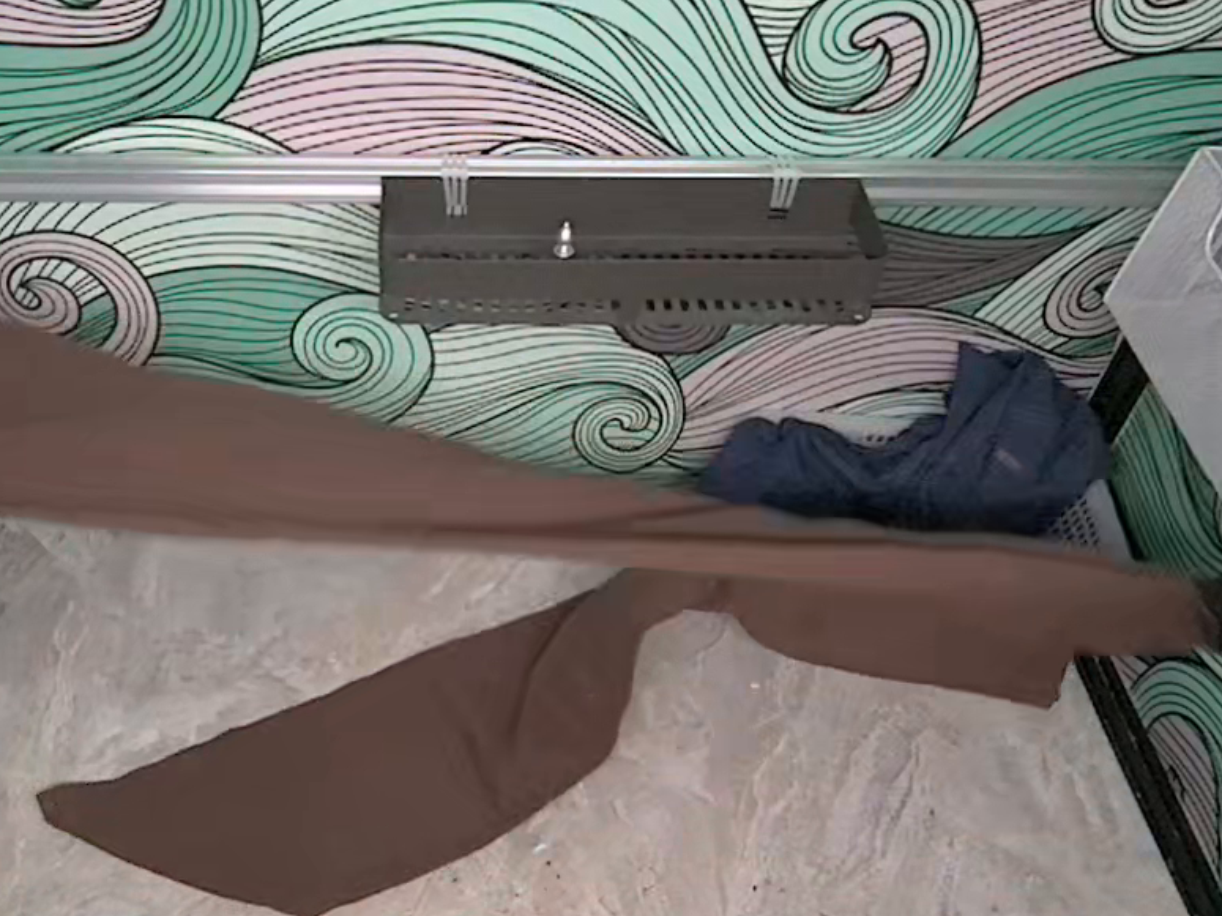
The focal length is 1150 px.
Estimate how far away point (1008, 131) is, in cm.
97.3
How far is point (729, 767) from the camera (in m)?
1.057
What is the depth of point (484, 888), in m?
0.961
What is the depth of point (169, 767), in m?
1.036
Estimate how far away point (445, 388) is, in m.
1.190
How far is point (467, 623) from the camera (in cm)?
115.5
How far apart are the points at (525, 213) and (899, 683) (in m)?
0.548
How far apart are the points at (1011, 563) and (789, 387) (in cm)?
54.0
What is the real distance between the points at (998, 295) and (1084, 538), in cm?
25.2
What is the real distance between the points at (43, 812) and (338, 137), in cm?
63.4
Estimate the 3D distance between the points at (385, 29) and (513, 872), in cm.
69.5
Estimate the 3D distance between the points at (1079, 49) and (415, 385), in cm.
64.0
